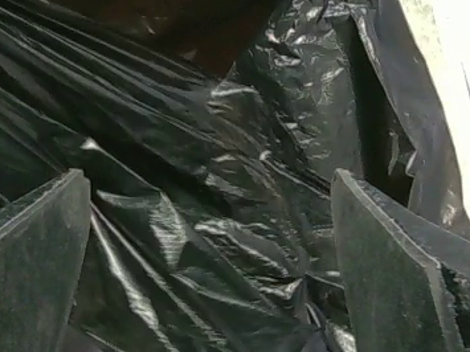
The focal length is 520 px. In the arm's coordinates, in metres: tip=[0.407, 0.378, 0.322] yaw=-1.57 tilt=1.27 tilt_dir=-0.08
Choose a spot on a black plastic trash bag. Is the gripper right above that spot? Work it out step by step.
Black plastic trash bag: pixel (209, 291)
Where the gripper would land: (188, 207)
Gap right in the image ≈ 0.009 m
Gap up in the image ≈ -0.027 m
Image right, in the arm's axes = (cos(yaw), sin(yaw)) = (cos(-1.57), sin(-1.57)) = (0.001, -1.000)
Image up, in the arm's axes = (-sin(yaw), cos(yaw)) = (1.000, 0.001)
Move = gap right × image right + gap up × image up = 0.009 × (0.001, -1.000) + (-0.027) × (1.000, 0.001) = (-0.027, -0.009) m
Target = tip + move = (0.407, 0.378) + (-0.027, -0.009) = (0.380, 0.369) m
Distance to move = √((-0.027)² + (-0.009)²) = 0.028 m
Lined up (within 0.02 m)? 0.028 ≥ 0.02, so no
